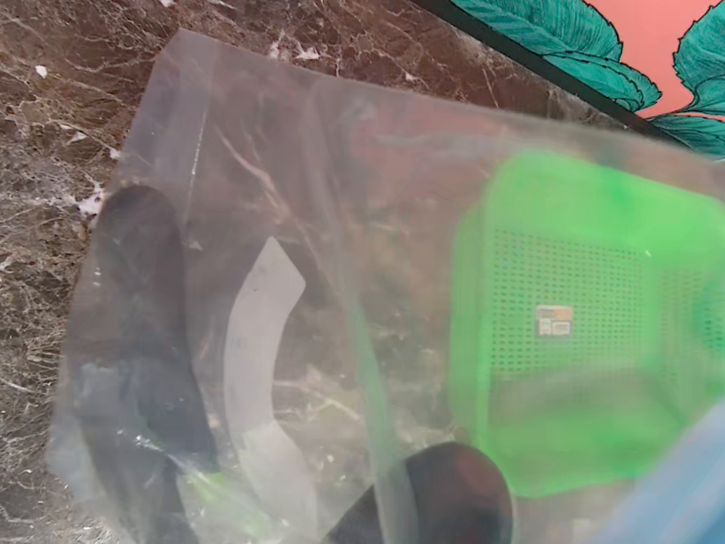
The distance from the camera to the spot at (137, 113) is 0.36 m.
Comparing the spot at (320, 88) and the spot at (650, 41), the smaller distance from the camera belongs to the spot at (320, 88).
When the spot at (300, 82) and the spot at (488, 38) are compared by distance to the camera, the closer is the spot at (300, 82).
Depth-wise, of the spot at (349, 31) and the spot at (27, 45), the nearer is the spot at (27, 45).
